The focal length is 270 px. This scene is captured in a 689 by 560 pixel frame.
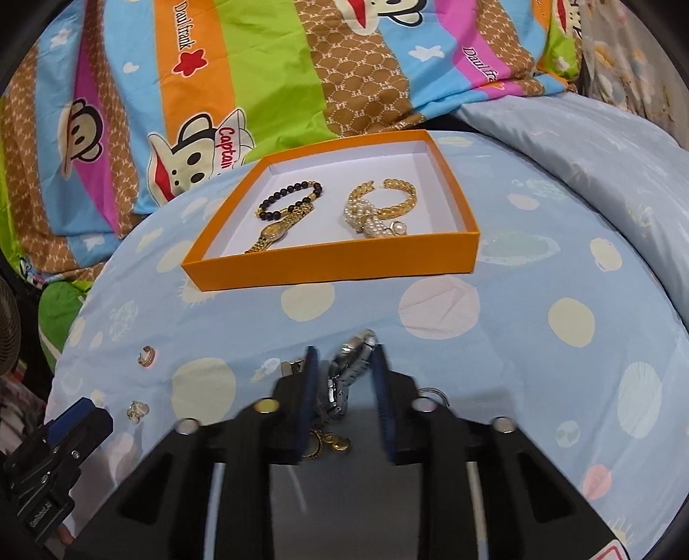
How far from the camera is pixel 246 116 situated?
34.9 centimetres

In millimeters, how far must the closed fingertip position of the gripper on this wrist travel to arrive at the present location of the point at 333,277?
60

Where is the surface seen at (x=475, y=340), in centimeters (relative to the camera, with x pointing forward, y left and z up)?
(12.5, -6.7, -2.6)

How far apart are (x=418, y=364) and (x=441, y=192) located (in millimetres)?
162

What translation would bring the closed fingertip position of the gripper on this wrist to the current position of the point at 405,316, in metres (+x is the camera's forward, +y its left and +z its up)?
(0.015, -0.032, 0.022)

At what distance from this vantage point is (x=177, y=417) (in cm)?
12.8

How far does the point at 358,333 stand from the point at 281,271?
0.217 ft

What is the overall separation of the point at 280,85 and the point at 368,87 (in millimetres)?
145

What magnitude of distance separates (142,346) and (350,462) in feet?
0.626

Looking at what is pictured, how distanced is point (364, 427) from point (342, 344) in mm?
47

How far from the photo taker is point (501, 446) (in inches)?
2.10

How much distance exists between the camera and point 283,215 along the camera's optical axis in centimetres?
24.3

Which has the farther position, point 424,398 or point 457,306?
point 457,306

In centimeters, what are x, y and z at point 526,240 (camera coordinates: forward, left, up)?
(16.1, -13.1, 3.6)

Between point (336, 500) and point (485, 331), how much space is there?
0.110m

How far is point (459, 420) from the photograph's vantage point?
6.6 cm

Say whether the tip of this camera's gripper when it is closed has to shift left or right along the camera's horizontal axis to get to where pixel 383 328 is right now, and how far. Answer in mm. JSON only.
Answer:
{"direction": "right", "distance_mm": 19}

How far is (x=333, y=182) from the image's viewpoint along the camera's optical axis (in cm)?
26.8

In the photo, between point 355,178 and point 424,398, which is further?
point 355,178

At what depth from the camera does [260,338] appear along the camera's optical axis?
155 millimetres

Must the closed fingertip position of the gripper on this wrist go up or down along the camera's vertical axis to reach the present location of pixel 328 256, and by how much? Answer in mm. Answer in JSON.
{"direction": "up", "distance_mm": 56}

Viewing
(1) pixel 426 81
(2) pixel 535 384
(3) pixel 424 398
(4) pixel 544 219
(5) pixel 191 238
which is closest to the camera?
(3) pixel 424 398

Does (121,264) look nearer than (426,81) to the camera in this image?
Yes

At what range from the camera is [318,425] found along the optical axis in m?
0.113

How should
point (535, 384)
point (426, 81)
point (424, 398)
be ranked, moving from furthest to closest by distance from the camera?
1. point (426, 81)
2. point (535, 384)
3. point (424, 398)

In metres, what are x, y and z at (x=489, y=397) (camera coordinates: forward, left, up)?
(0.104, -0.067, -0.050)

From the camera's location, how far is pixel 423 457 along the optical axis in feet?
0.202
